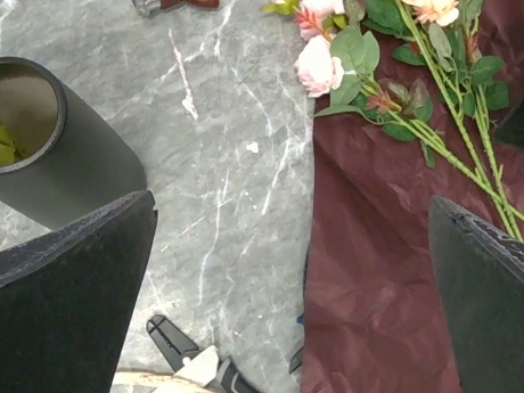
[request] Do you know how wide the pink rose at (319,68) is? Give it in cm.
[reply] 4.3 centimeters
[request] closest to cam between the pink rose at (319,68) and the vase?
[reply] The vase
